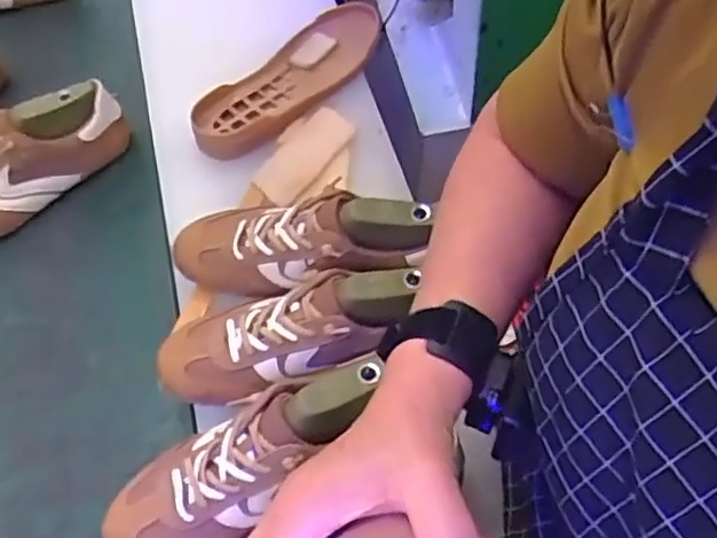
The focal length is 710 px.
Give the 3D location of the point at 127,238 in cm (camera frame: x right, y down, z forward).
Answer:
(-25.4, -3.4, 78.5)

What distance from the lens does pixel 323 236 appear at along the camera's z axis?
591mm

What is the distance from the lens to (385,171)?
2.530 ft

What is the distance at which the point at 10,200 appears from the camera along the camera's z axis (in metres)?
0.783

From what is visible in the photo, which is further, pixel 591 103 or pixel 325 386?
pixel 325 386

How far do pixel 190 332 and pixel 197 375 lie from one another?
0.043m

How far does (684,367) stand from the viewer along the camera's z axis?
25.3 centimetres

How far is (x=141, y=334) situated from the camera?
0.718m

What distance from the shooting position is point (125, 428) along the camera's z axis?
0.665 m

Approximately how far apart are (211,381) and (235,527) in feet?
0.386

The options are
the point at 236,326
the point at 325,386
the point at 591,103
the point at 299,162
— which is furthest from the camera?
the point at 299,162

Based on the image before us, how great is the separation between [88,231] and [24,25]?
40.6 centimetres

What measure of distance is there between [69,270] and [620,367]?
25.11 inches

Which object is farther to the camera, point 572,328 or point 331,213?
point 331,213

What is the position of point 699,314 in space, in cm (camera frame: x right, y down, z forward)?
(11.8, 1.6, 24.8)

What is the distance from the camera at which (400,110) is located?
0.867 metres

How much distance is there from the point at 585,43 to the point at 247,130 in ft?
1.573

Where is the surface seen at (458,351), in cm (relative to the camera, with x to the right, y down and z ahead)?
(5.1, 4.2, 36.6)

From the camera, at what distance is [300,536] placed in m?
0.307

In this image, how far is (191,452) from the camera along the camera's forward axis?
0.544 metres

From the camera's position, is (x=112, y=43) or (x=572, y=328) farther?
(x=112, y=43)

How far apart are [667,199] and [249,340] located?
1.299 ft

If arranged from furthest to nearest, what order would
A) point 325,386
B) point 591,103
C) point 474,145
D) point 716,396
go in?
point 325,386
point 474,145
point 591,103
point 716,396
